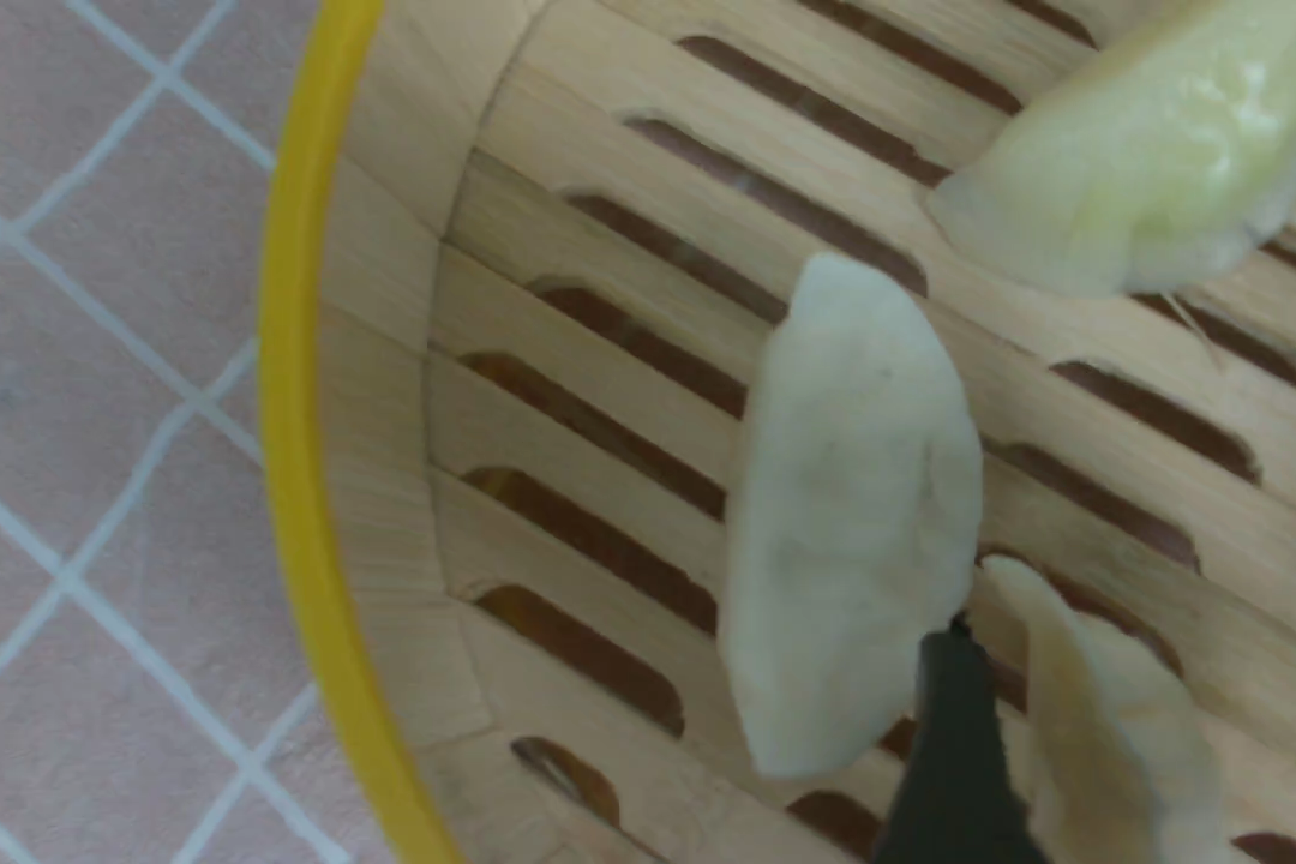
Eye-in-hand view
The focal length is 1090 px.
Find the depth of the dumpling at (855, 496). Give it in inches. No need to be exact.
It's roughly 5 inches from the lens.
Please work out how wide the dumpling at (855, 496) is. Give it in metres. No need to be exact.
Around 0.03 metres, I'd say.
